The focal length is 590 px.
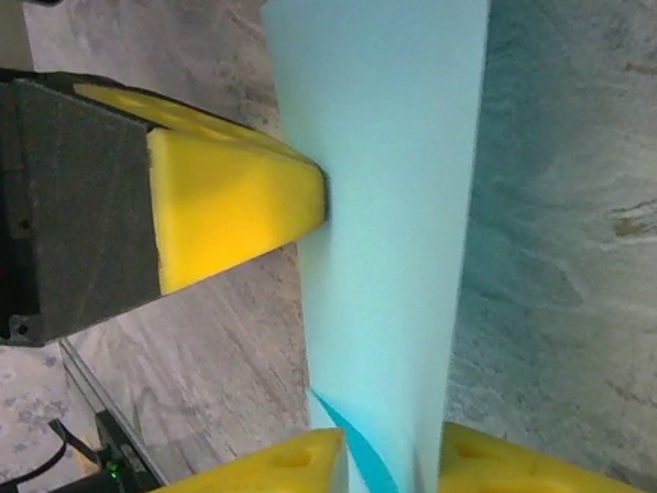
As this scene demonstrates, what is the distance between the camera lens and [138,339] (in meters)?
0.355

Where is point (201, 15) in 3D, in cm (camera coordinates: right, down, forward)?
(-4.0, -7.2, 18.7)

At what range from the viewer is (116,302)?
0.435 ft

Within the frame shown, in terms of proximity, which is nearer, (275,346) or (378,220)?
(378,220)

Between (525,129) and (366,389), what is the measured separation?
0.243 feet

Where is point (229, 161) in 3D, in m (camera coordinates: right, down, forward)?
(-0.021, -0.018, 0.127)

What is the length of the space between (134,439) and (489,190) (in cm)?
40.4

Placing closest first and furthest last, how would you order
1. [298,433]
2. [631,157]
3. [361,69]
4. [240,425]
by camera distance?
[631,157] < [361,69] < [298,433] < [240,425]

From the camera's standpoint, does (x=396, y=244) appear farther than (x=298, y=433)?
No

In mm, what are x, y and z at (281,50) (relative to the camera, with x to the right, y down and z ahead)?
(-12, -49, 148)

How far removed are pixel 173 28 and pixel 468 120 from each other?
0.475 feet

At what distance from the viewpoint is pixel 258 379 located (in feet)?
0.695

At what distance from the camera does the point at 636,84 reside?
75 mm

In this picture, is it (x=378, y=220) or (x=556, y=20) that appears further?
(x=378, y=220)

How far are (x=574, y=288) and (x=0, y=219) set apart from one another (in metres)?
0.127

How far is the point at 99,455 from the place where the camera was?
1.645 feet

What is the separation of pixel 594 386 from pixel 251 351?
139mm

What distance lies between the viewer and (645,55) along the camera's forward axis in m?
0.073

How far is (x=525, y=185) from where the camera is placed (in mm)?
94

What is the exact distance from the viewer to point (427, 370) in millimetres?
115

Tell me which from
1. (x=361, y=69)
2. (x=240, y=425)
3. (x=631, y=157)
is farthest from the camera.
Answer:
(x=240, y=425)

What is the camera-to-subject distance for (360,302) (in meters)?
0.137

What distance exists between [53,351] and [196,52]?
59.7 cm
